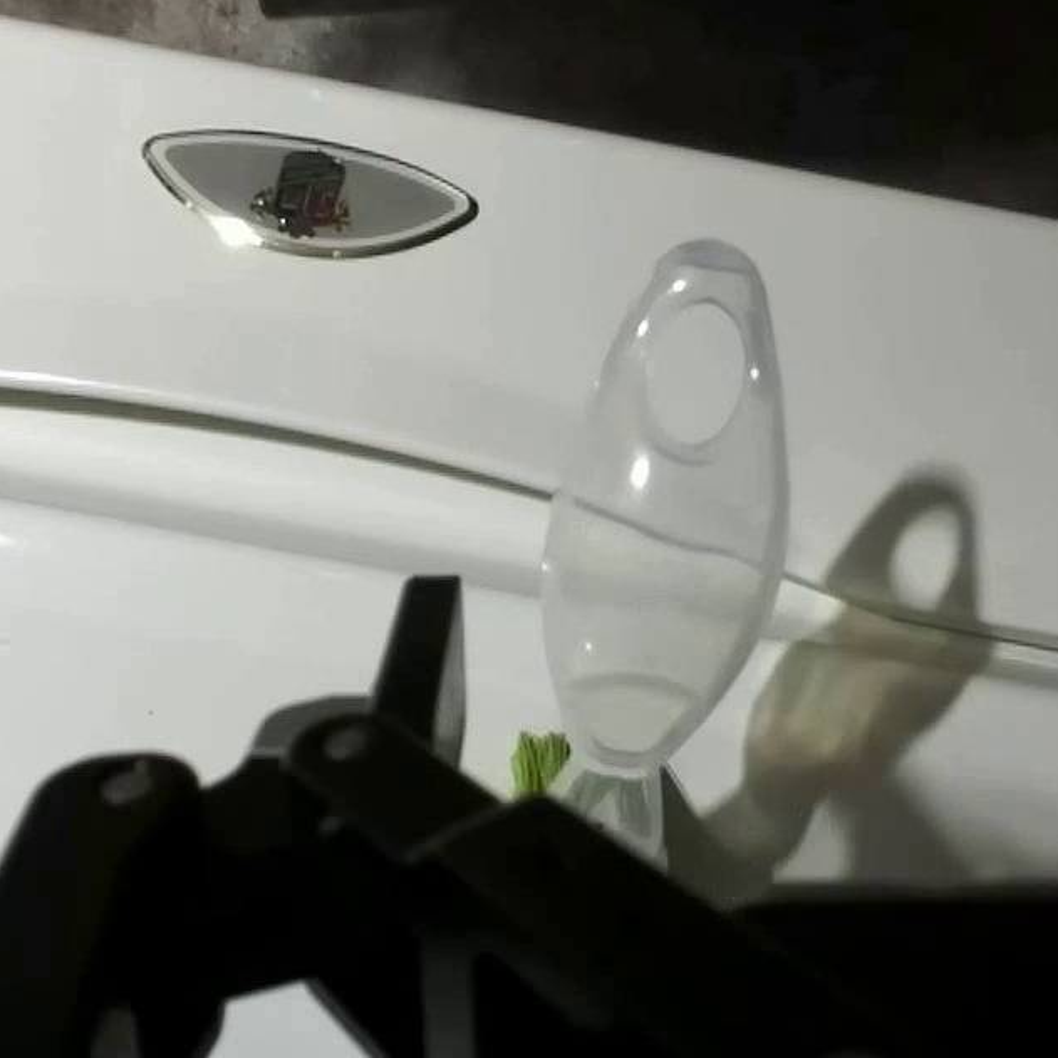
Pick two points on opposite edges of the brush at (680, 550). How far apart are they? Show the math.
Actual size: about 6.5 cm
Endpoints: (554, 504), (779, 586)
Size in pixels = sqrt((779 - 554)^2 + (586 - 504)^2) = 239 px
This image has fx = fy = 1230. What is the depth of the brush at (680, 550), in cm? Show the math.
Distance from the camera = focal length * actual size / size in pixels = 1230 * 6.5 / 239 = 33.5 cm
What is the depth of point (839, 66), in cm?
118.6
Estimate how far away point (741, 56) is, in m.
1.18
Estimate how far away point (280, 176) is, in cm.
34.8
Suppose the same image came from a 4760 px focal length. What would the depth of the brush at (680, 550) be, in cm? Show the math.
Distance from the camera = focal length * actual size / size in pixels = 4760 * 6.5 / 239 = 129.5 cm
